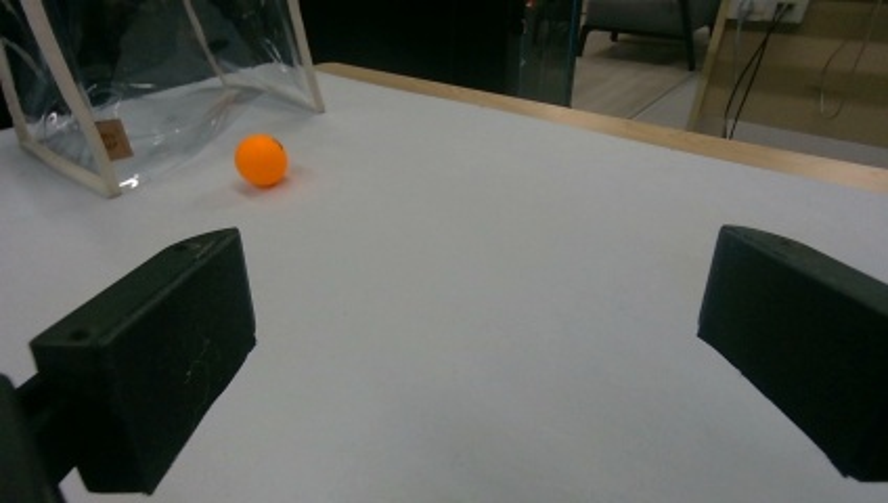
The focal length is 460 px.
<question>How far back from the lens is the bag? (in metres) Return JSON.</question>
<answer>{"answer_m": 0.534}</answer>
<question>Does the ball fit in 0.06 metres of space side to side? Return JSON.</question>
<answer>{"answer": true}</answer>
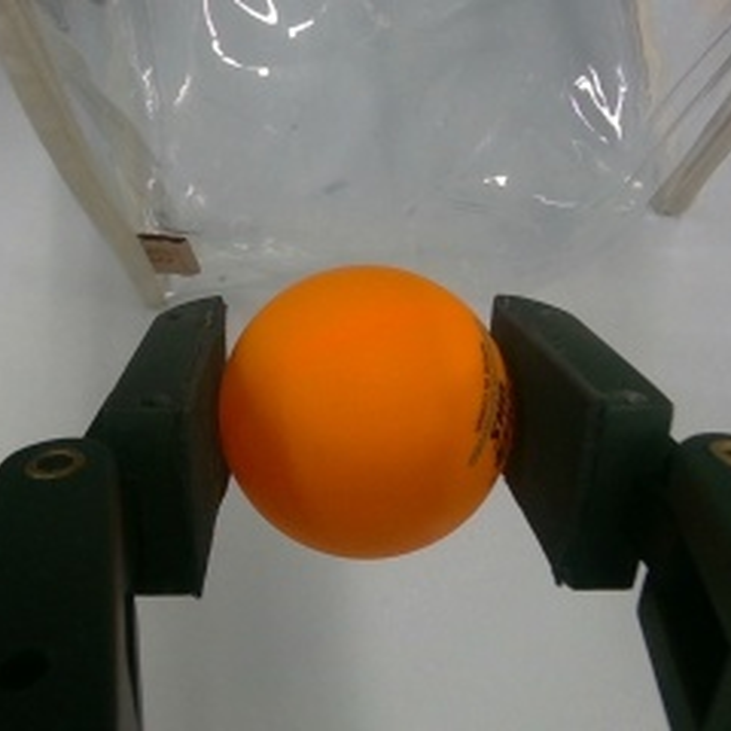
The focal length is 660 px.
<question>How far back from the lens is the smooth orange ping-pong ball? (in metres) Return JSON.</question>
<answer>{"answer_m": 0.087}</answer>
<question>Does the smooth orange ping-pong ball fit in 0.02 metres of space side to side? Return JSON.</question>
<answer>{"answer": false}</answer>
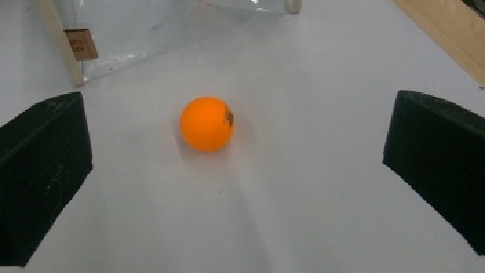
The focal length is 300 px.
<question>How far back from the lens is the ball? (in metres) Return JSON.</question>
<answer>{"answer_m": 0.208}</answer>
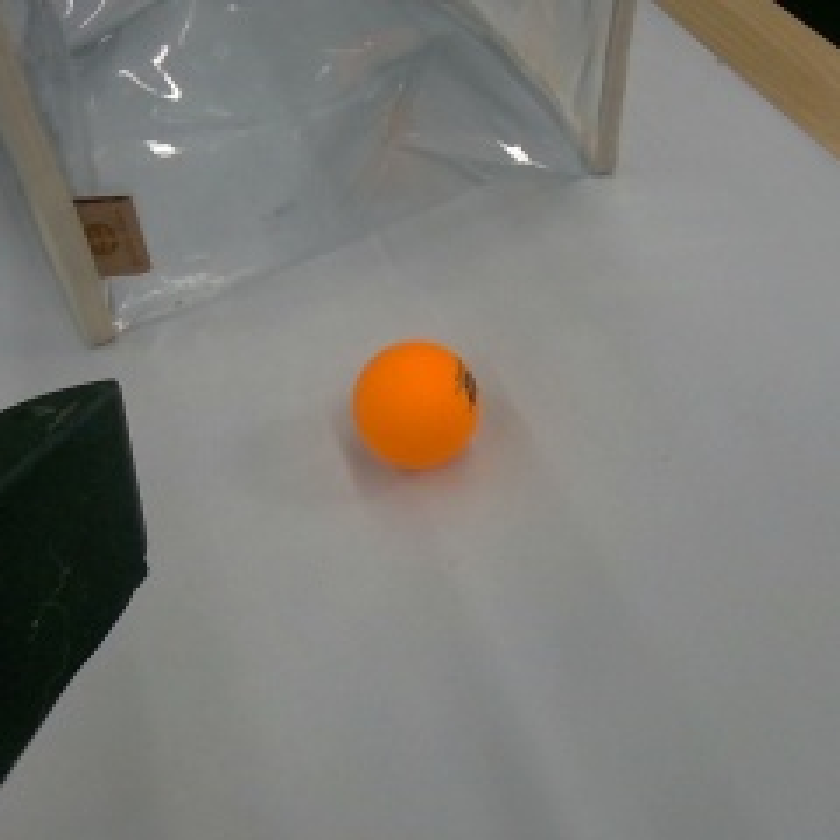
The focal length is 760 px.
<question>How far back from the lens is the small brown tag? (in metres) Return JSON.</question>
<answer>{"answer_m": 0.249}</answer>
